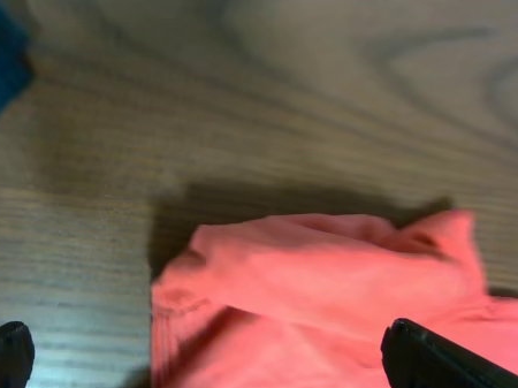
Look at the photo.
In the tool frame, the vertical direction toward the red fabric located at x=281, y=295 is down.
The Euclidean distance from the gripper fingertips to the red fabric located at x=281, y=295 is 10.1 cm.
